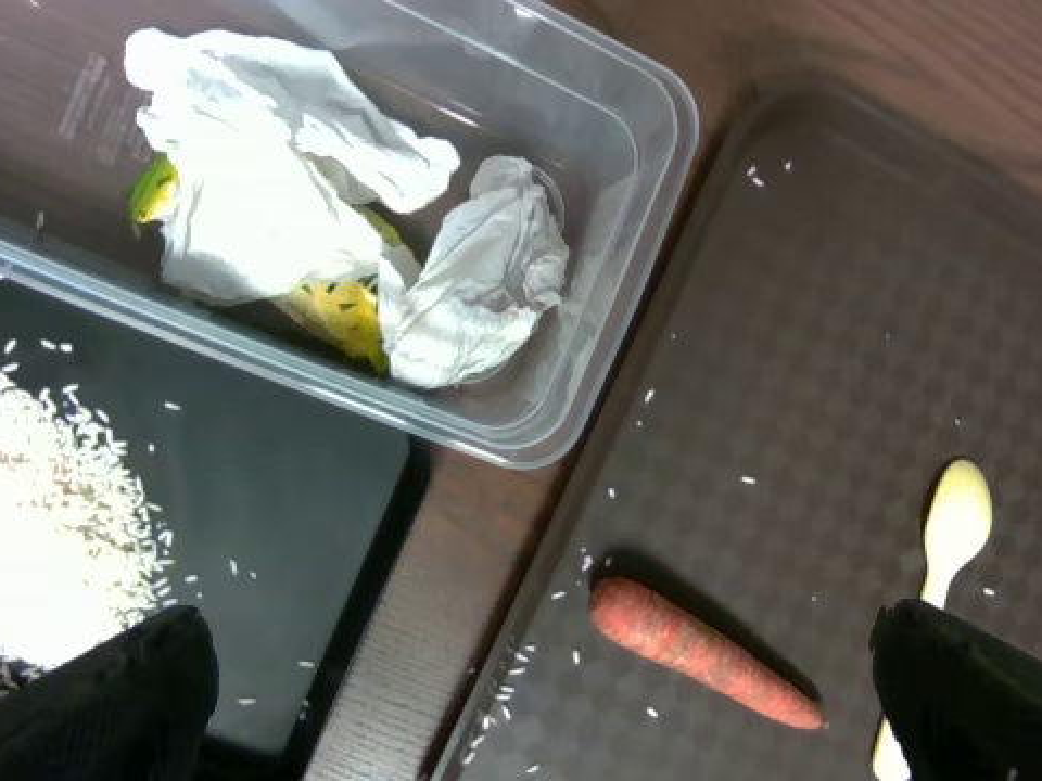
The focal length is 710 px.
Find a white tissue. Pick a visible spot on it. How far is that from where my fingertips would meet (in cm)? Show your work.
Where the fingertips would meet: at (532, 640), depth ~ 9.5 cm
White tissue: at (459, 317), depth ~ 25.9 cm
Ahead = object depth - fingertip depth = 25.9 - 9.5 = 16.4 cm
Right of the fingertips ~ -2.8 cm
Down from the fingertips ~ -6.1 cm
Distance = sqrt(ahead**2 + right**2 + down**2) = sqrt(16.4**2 + (-2.8)**2 + (-6.1)**2) = 17.7 cm
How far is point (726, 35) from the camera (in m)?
0.316
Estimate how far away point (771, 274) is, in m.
0.323
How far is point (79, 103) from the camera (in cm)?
27.6
